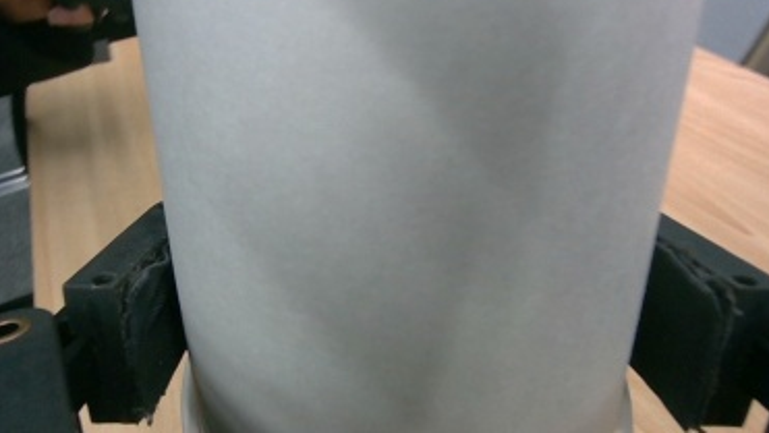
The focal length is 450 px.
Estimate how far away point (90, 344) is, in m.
0.06
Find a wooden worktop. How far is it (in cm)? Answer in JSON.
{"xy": [726, 154], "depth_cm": 33.2}
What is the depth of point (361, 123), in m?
0.04
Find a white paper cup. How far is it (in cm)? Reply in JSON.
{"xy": [415, 172], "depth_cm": 4.5}
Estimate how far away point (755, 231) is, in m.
0.28
